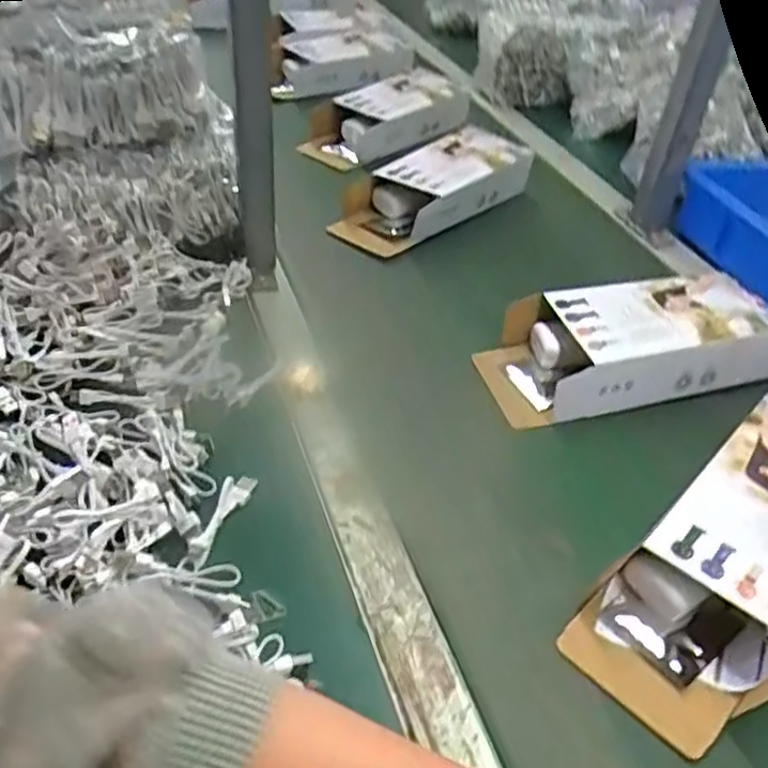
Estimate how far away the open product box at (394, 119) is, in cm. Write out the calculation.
Edges: (299, 151), (464, 91)
True size ≈ 24.4 cm
Apparent size = √((464 - 299)² + (151 - 91)²) = 176 px
Focal length ≈ 700 px
Distance from the camera = focal length × true size / apparent size = 700 × 24.4 / 176 = 97.0 cm
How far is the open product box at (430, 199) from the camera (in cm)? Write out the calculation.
Edges: (336, 237), (522, 145)
True size ≈ 24.0 cm
Apparent size = √((522 - 336)² + (237 - 145)²) = 208 px
Distance from the camera = focal length × true size / apparent size = 700 × 24.0 / 208 = 80.8 cm
